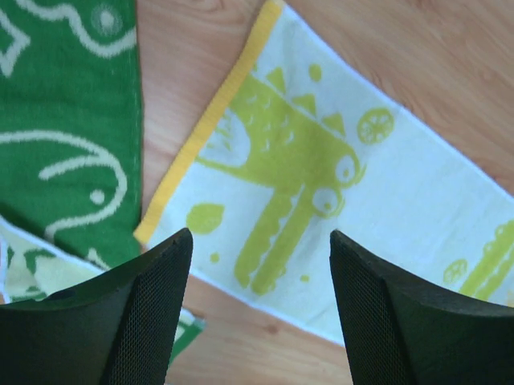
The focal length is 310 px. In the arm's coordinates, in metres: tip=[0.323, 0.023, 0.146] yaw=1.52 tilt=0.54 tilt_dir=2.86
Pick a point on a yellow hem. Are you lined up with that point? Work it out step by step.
Yellow hem: pixel (270, 14)
Where the gripper would land: (240, 166)
Gap right in the picture ≈ 0.024 m
Gap up in the picture ≈ 0.120 m
Picture right, in the arm's axes = (cos(yaw), sin(yaw)) = (cos(1.52), sin(1.52)) = (0.051, 0.999)
Picture up, in the arm's axes = (-sin(yaw), cos(yaw)) = (-0.999, 0.051)
Move = gap right × picture right + gap up × picture up = 0.024 × (0.051, 0.999) + 0.120 × (-0.999, 0.051) = (-0.119, 0.030) m
New position = tip + move = (0.323, 0.023) + (-0.119, 0.030) = (0.204, 0.053) m
Distance to move = √((-0.119)² + 0.030²) = 0.123 m
Lined up (within 0.02 m)? 0.123 ≥ 0.02, so no
